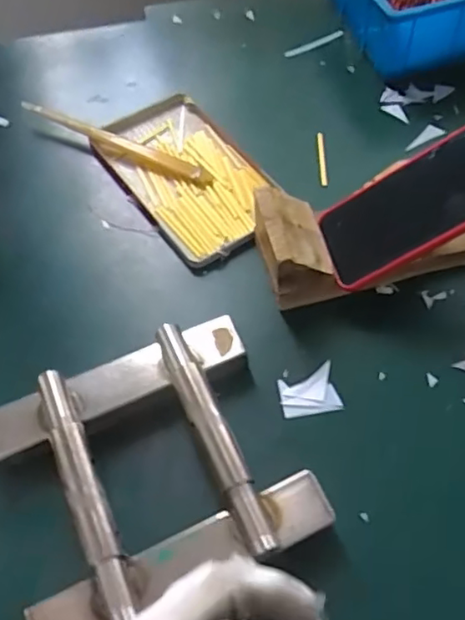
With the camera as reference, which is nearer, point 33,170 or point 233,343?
point 233,343

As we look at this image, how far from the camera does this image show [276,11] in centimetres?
73.9

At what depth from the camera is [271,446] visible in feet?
1.498

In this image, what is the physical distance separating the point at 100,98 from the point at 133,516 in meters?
0.443

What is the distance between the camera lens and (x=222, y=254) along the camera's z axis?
553mm

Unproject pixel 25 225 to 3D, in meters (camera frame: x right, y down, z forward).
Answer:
(-0.191, -0.078, 0.584)

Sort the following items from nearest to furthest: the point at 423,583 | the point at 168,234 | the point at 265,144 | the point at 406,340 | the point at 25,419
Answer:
the point at 423,583, the point at 25,419, the point at 406,340, the point at 168,234, the point at 265,144

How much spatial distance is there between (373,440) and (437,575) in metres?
0.098

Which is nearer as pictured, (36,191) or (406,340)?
(406,340)

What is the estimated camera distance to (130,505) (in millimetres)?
453

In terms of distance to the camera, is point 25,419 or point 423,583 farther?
point 25,419

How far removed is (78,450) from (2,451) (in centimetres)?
6.1

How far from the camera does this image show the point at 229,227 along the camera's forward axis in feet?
1.859

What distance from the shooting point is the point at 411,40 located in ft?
2.098

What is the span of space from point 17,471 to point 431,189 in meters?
0.383

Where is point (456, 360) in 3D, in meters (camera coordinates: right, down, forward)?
(0.179, 0.041, 0.484)

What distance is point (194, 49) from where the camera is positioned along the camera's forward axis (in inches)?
28.81

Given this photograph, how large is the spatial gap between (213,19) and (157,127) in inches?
7.48

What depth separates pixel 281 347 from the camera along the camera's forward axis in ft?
1.658

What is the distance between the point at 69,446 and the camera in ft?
1.394

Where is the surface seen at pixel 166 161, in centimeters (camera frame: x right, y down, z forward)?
(-6.4, -14.6, 60.8)

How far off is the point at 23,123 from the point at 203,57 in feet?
0.739

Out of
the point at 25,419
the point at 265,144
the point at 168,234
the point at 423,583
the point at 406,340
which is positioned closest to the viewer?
the point at 423,583
